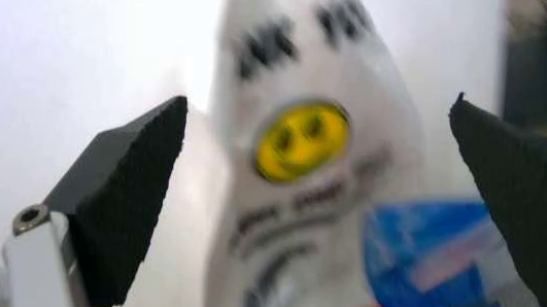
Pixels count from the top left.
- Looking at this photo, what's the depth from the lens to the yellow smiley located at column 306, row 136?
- Roughly 0.369 meters.
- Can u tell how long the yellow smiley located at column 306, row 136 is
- Approximately 0.106 meters.
